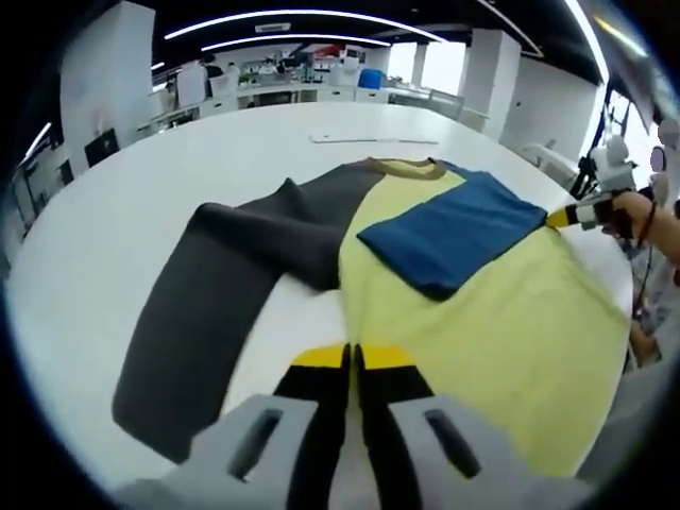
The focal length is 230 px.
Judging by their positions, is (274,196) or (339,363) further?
(274,196)

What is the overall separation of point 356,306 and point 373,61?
23.633 feet

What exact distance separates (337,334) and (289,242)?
81 mm

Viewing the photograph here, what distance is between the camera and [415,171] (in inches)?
12.09

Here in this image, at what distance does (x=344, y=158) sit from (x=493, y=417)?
0.362 metres

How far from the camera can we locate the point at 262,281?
0.518 feet

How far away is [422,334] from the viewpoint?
0.137 meters

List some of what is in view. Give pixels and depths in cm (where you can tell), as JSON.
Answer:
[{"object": "shirt", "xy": [478, 308], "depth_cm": 15.3}, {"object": "blue sleeve", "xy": [452, 236], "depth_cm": 20.6}, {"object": "white table", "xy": [128, 213]}, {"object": "grey sleeve", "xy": [202, 308], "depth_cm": 13.4}]

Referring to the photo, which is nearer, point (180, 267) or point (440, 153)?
point (180, 267)

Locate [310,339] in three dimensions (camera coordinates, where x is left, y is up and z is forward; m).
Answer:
(0.025, -0.054, 0.131)

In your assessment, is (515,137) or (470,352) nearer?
(470,352)

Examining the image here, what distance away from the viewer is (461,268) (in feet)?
0.581

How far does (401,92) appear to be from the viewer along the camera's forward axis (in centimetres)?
219.5

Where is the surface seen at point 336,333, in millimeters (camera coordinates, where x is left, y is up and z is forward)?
(9, -51, 136)

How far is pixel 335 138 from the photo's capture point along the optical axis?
402 mm

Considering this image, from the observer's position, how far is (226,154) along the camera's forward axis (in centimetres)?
34.2

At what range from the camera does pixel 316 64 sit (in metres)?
4.407

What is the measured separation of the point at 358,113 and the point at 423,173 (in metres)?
0.488
